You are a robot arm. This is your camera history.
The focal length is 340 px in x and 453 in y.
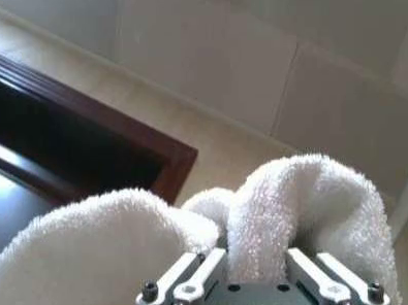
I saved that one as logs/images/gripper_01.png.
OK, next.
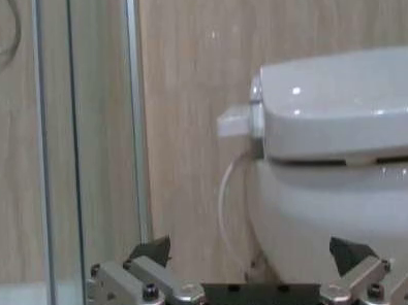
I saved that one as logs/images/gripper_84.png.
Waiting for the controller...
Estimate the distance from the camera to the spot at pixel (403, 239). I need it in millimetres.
404

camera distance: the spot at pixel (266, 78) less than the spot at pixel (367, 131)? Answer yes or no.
No

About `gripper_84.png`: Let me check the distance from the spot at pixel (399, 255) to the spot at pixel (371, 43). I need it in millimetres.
833

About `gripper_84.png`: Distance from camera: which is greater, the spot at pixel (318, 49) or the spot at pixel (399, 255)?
spot at pixel (318, 49)

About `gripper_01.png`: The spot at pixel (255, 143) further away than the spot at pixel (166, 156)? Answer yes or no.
Yes

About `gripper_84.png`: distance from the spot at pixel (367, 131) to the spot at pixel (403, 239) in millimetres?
111

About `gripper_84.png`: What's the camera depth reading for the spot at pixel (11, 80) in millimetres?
1246

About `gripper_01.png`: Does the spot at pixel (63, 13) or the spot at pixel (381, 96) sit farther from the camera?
spot at pixel (63, 13)

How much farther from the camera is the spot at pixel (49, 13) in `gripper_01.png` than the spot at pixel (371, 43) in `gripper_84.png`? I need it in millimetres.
176

